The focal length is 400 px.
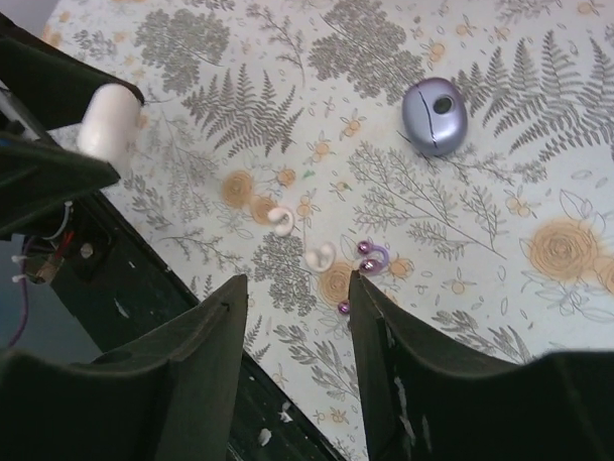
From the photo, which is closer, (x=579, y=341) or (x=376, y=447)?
(x=376, y=447)

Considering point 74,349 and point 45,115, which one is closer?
point 45,115

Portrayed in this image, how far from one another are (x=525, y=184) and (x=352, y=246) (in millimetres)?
145

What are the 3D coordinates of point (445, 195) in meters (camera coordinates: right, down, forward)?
(0.113, -0.029, 0.326)

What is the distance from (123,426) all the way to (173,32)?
52.3cm

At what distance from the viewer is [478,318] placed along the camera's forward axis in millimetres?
302

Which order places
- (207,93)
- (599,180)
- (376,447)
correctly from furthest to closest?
(207,93)
(599,180)
(376,447)

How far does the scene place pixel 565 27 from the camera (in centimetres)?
30.9

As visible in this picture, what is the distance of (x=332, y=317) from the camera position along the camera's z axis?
348 mm

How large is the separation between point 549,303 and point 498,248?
51 millimetres

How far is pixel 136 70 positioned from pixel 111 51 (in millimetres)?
63

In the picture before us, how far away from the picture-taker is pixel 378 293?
12.0 centimetres

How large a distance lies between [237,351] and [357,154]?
0.268 metres

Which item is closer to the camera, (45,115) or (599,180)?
(45,115)

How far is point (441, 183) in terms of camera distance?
0.329 m

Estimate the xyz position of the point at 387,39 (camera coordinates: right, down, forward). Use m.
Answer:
(0.075, -0.177, 0.367)

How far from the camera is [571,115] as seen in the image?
298 mm

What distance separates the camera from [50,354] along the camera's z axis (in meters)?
0.488

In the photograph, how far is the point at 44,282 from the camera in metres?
0.509

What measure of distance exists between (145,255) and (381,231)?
0.897 feet

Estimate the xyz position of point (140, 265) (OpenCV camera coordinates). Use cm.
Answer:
(-19.1, 4.1, 45.1)

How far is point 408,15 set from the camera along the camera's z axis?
0.362 meters

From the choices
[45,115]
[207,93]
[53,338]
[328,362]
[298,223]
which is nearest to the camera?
[45,115]
